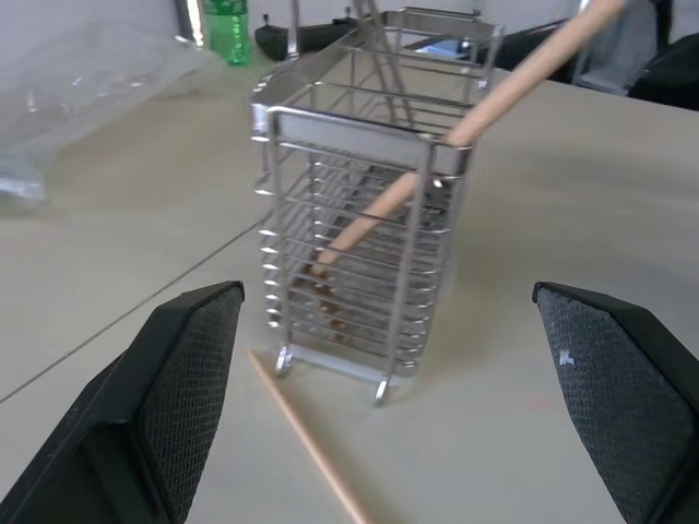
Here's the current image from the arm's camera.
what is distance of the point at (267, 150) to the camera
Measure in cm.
About 16.3 centimetres.
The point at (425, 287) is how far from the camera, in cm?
About 19.7 centimetres.
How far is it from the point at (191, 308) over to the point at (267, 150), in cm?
About 10.0 centimetres.
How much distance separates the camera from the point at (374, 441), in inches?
About 8.2 inches.
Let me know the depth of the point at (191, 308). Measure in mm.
About 77 millimetres.
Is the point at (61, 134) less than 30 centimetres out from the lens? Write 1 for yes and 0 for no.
0
